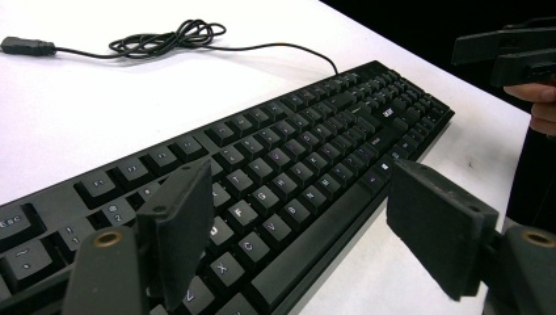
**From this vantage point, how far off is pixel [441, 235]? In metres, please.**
Looks like 0.075 metres.

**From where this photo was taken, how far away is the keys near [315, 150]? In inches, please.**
9.1 inches.

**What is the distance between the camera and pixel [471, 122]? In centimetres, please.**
39.1 centimetres or so.

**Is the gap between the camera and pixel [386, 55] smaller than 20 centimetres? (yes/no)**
no

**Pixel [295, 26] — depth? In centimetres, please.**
Around 46.0 centimetres.

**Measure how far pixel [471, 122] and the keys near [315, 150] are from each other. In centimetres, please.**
About 29.0 centimetres, straight-line.

